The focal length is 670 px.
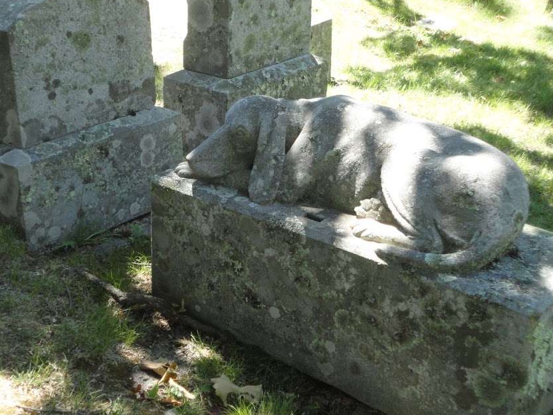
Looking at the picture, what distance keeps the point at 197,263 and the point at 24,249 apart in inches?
44.8

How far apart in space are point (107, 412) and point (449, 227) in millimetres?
1643

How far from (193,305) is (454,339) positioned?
1.50 metres

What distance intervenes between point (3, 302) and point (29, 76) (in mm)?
1290

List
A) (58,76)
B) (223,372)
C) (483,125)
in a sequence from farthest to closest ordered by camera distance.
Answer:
(483,125), (58,76), (223,372)

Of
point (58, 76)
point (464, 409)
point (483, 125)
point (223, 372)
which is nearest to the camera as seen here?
point (464, 409)

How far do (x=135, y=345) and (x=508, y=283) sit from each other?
1.85 meters

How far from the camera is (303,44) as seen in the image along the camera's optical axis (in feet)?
19.0

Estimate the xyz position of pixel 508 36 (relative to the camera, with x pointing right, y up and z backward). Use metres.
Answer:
(3.12, 2.31, -8.97)

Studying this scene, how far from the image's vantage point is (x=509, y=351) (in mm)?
2614

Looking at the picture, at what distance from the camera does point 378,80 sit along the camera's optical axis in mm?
7201

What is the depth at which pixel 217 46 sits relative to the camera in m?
4.95

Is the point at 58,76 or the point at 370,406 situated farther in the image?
the point at 58,76

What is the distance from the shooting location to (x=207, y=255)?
3.50 meters

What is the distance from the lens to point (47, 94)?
3.94 metres

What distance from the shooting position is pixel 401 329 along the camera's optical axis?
2897mm

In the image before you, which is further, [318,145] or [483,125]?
[483,125]

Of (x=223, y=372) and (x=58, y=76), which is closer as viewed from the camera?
(x=223, y=372)

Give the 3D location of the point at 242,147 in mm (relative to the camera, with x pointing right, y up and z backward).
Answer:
(-170, 302, -3388)

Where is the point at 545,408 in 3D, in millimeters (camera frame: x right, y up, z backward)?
(1169, -871, -2921)

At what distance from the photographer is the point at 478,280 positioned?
2.70 meters

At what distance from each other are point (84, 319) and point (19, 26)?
1633mm

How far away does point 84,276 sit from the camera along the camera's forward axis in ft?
12.5
